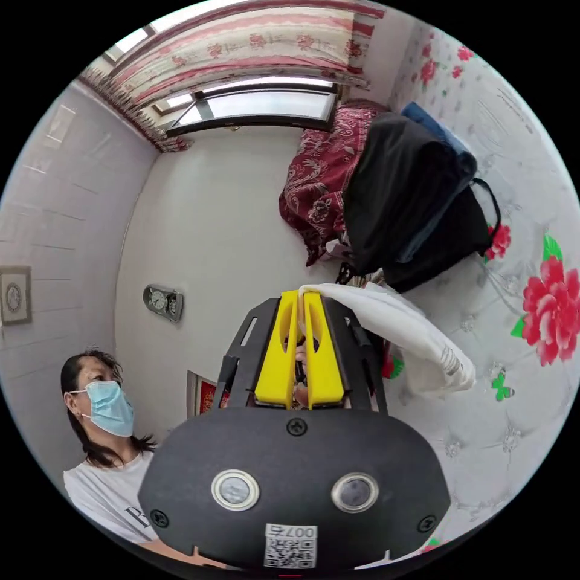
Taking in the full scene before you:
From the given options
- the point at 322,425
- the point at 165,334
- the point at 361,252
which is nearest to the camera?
the point at 322,425

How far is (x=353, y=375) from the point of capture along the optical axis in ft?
0.211

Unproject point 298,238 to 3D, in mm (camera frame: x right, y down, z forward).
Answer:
(93, -484, 1362)

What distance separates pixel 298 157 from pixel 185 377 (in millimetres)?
2420

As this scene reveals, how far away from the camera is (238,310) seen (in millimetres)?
1484

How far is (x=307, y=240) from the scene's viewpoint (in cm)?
132.2

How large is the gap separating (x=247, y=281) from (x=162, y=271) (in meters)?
1.083

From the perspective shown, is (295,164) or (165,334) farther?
(165,334)

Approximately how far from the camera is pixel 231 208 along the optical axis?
1422mm

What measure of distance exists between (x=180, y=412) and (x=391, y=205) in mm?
2824

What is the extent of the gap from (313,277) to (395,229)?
1.054 metres

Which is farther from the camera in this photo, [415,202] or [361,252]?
[361,252]

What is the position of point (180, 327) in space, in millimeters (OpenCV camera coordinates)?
(-1142, 323, 1606)

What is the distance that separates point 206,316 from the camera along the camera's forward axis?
60.61 inches

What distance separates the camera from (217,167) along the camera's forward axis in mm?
1400

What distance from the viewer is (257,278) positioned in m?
1.440

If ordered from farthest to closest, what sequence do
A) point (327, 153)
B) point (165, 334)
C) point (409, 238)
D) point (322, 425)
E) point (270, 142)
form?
point (165, 334), point (270, 142), point (327, 153), point (409, 238), point (322, 425)

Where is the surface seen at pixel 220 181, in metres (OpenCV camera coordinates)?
(-0.671, -1.156, 1.410)

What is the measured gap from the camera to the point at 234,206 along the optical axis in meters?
1.415

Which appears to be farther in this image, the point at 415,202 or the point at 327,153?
the point at 327,153

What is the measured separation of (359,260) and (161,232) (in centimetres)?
210.0

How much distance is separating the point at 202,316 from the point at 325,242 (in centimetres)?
130.6

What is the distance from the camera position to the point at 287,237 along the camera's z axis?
1377 mm
